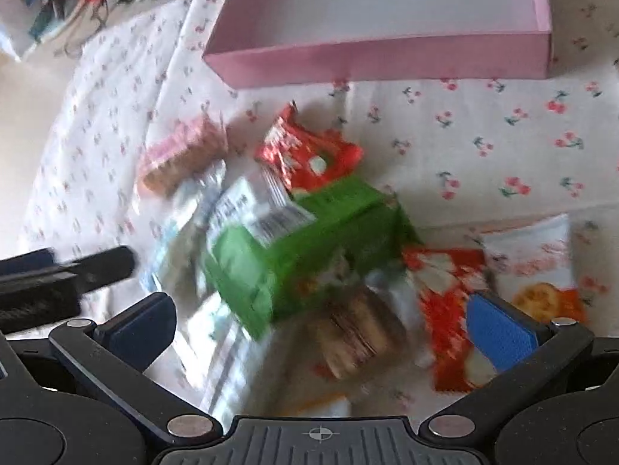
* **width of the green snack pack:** 4.8cm
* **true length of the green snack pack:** 10.1cm
